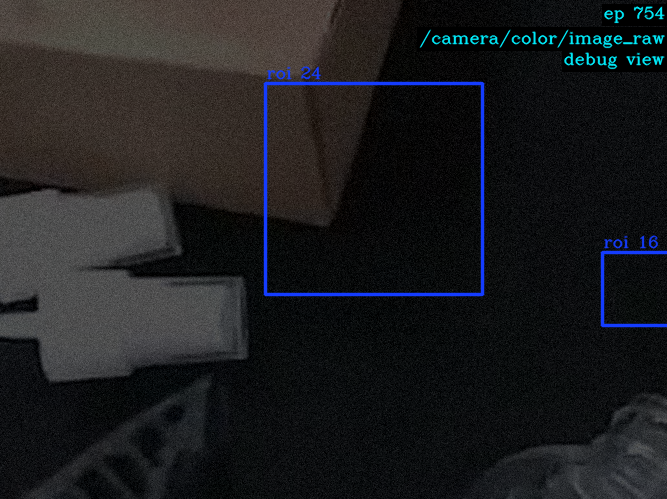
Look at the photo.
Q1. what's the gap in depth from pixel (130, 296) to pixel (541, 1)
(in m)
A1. 0.051m

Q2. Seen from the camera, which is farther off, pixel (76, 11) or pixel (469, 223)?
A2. pixel (76, 11)

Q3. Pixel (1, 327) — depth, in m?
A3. 0.254m

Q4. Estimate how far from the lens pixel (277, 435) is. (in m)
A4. 0.236m

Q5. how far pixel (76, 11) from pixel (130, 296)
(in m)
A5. 0.100m

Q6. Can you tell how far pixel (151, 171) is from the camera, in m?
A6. 0.268m

